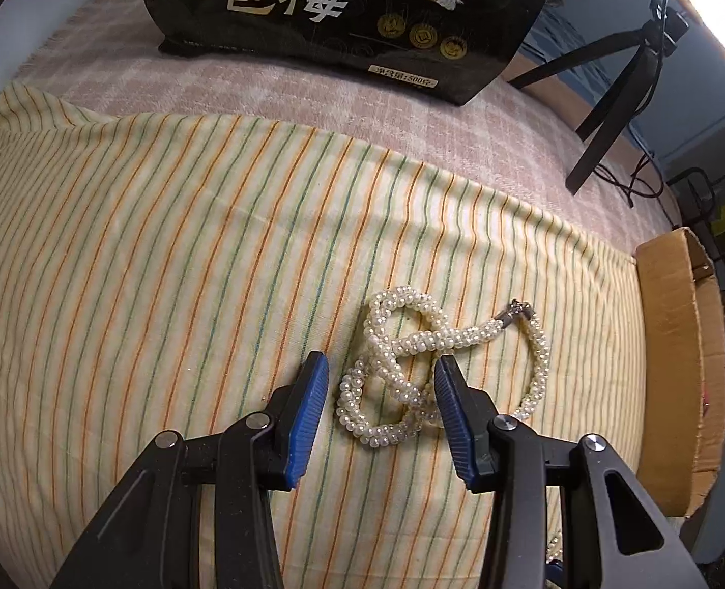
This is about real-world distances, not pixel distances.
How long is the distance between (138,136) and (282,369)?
5.26 inches

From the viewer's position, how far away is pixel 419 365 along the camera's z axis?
0.13 m

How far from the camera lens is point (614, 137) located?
0.566 feet

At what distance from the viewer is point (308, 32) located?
5.35 inches

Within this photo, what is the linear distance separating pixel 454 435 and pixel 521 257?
0.12m

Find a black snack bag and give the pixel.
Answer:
[327,12]

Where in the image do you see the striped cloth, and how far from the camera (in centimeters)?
[174, 241], 11.1 centimeters

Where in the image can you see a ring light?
[724, 27]

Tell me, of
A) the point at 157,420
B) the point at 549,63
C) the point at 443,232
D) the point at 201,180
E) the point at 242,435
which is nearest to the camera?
the point at 242,435

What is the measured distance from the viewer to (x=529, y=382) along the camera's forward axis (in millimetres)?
145

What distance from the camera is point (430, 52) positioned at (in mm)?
146

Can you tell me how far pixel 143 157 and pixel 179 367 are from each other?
0.324 feet

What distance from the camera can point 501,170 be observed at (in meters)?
0.18

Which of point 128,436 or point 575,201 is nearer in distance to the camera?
point 128,436

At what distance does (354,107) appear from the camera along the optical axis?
0.521ft

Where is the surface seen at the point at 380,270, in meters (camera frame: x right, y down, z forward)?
(0.008, -0.010, 0.135)

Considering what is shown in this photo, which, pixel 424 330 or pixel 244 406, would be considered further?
pixel 424 330

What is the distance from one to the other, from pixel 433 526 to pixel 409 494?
2.4cm

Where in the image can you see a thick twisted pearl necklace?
(541, 359)

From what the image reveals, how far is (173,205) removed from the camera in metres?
0.11

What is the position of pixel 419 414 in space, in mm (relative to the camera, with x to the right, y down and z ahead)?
(23, 49, 119)
